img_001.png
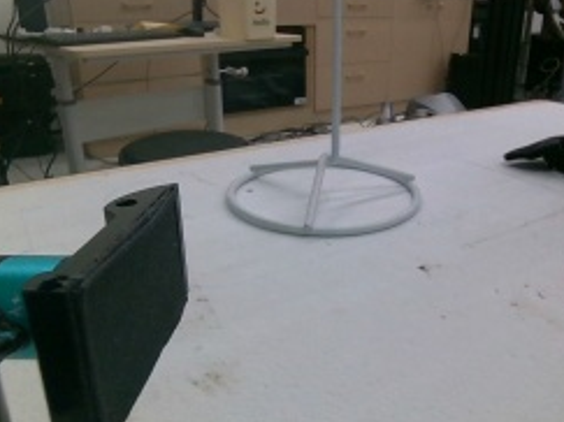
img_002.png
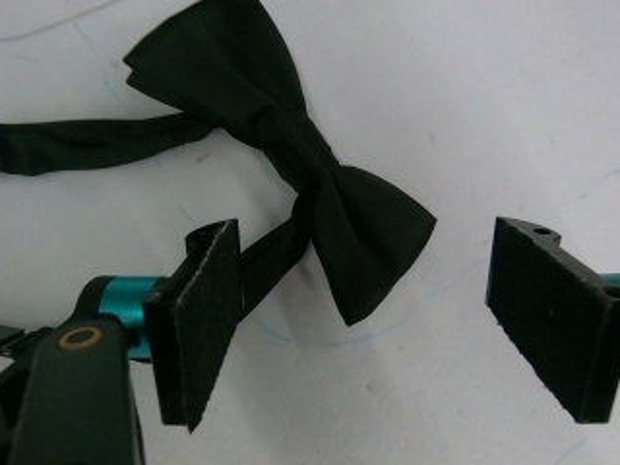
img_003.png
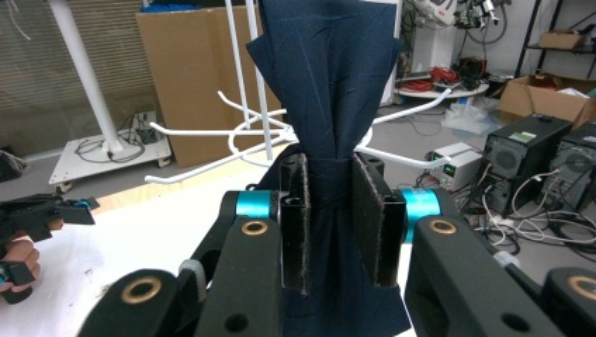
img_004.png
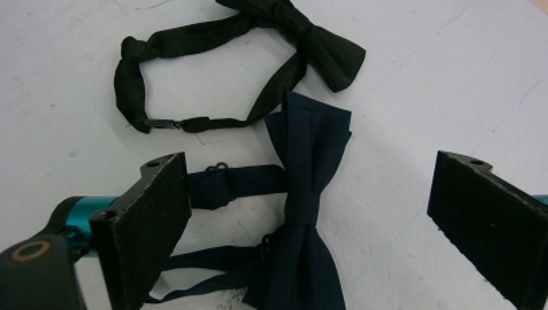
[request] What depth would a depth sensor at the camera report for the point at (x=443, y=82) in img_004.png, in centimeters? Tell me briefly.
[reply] Looks like 19.1 cm.
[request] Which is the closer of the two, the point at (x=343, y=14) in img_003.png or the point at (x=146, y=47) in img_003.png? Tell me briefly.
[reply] The point at (x=343, y=14) in img_003.png is in front.
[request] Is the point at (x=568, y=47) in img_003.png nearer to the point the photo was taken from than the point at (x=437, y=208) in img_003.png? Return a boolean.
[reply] False
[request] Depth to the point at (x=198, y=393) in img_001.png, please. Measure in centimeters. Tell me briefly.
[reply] About 18.9 cm.
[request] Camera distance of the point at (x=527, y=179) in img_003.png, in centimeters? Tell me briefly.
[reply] Its depth is about 130.8 cm.
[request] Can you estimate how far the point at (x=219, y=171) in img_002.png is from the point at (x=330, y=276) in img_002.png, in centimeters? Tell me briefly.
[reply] ~4.7 cm
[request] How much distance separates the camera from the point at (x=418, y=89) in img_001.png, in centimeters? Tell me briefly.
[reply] 334.4 cm or so.
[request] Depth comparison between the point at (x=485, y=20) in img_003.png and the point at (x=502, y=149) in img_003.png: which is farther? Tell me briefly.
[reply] The point at (x=485, y=20) in img_003.png is more distant.
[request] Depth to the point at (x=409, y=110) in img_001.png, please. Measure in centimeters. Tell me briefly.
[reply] Looks like 265.9 cm.
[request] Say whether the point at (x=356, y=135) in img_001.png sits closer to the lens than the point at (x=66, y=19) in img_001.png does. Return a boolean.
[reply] True
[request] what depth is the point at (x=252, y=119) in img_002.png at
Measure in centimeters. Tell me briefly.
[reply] 11.4 cm or so.
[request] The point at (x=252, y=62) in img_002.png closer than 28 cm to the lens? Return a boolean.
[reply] True
